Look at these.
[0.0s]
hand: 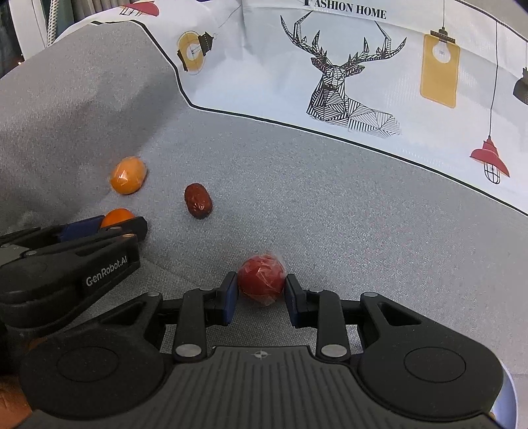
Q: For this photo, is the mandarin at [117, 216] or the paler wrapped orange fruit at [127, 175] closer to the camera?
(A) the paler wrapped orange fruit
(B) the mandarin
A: (B)
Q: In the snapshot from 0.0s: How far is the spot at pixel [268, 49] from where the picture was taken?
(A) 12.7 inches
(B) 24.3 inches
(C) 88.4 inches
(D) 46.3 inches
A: (A)
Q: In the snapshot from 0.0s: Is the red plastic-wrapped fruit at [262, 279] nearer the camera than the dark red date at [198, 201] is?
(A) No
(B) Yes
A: (B)
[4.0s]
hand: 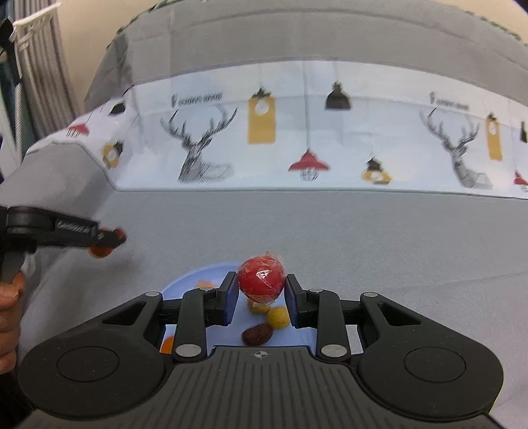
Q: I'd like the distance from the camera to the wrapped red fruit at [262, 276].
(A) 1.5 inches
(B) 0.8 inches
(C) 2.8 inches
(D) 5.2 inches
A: (D)
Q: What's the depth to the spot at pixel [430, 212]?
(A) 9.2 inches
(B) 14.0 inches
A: (B)
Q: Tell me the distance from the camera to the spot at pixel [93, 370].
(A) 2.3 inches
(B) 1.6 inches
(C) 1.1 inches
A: (B)
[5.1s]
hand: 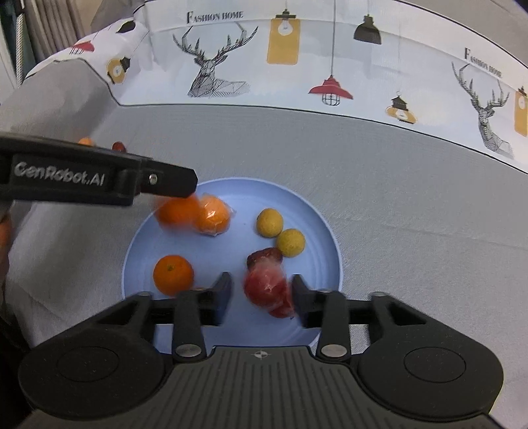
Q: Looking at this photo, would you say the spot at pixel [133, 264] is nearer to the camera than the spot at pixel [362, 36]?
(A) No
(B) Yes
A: (B)
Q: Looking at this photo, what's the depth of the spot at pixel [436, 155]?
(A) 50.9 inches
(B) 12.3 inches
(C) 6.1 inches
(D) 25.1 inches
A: (B)
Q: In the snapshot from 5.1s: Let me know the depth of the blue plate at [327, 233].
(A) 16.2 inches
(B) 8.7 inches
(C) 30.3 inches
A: (B)
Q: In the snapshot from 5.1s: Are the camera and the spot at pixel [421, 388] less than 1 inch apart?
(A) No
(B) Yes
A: (A)
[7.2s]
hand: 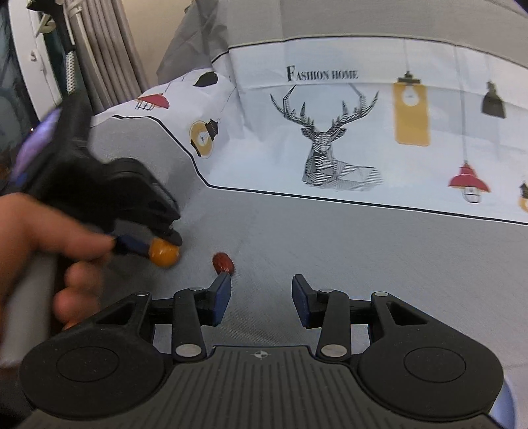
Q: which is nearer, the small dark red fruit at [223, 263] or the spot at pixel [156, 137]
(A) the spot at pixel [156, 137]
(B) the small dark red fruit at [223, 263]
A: (B)
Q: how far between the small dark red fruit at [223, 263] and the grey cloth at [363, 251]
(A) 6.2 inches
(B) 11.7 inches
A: (A)
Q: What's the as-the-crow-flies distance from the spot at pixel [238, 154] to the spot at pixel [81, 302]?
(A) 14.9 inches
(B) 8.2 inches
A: (A)
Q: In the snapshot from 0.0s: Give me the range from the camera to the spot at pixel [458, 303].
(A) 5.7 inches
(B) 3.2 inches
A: (A)
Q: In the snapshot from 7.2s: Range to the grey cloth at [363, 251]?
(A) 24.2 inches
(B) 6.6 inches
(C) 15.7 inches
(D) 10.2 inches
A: (D)
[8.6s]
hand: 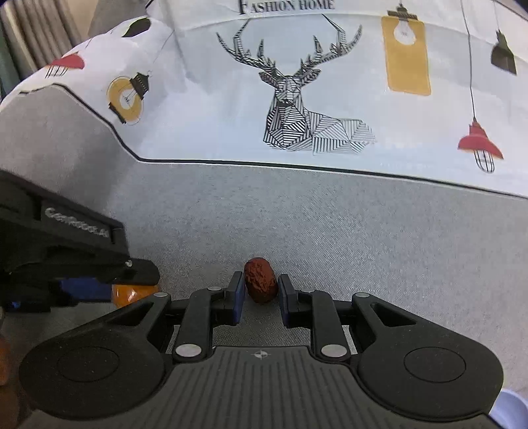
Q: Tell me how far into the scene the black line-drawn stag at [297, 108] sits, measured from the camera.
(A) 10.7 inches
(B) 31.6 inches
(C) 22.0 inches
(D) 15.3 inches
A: (A)
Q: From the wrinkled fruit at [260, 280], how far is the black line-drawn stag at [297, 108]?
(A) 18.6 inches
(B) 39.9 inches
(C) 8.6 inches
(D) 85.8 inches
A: (C)
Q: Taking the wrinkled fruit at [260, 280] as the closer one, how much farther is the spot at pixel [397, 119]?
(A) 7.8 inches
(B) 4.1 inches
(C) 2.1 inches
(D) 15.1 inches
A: (B)
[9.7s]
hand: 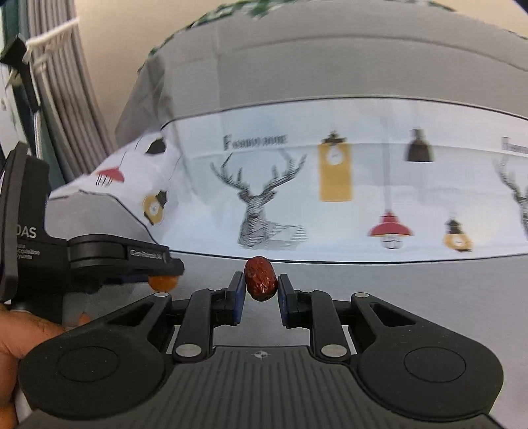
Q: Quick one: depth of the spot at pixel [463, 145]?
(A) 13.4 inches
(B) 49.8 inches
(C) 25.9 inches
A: (A)
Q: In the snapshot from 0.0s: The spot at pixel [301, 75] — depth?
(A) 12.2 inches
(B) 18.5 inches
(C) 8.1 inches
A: (A)
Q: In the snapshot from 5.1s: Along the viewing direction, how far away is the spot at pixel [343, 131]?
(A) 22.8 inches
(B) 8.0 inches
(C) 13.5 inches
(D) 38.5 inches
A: (C)
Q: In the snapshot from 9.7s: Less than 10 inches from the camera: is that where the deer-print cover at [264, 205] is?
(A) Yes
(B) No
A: (B)
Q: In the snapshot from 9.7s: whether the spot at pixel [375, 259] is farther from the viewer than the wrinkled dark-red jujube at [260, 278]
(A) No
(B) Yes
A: (B)
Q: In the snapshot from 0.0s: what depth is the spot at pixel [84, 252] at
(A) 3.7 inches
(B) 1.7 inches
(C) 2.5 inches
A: (A)
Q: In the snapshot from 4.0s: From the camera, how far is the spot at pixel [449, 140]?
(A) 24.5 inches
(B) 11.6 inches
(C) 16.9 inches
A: (C)
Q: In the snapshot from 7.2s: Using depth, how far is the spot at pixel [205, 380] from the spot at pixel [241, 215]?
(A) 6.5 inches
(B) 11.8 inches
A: (B)
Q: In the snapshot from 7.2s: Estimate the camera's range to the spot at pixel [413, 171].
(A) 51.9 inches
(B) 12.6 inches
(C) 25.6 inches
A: (B)
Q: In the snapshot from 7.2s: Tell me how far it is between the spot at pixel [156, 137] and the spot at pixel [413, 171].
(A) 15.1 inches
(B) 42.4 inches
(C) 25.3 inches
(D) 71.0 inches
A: (A)
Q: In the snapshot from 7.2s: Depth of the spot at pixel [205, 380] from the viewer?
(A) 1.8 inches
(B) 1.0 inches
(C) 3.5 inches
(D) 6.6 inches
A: (A)
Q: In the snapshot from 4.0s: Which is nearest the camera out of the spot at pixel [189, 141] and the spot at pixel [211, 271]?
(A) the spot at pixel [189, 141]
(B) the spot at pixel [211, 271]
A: (B)
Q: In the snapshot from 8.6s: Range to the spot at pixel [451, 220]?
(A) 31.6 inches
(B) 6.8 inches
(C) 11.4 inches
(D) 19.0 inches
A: (B)
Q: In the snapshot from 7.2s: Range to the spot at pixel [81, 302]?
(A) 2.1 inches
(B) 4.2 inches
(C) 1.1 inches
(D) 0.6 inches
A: (B)
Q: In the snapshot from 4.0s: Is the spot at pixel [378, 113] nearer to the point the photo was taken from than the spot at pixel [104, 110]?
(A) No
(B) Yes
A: (B)
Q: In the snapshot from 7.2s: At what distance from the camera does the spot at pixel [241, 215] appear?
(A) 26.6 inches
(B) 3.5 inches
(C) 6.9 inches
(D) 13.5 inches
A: (D)
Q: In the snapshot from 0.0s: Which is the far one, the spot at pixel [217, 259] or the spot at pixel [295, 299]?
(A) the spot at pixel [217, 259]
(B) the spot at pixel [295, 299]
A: (A)
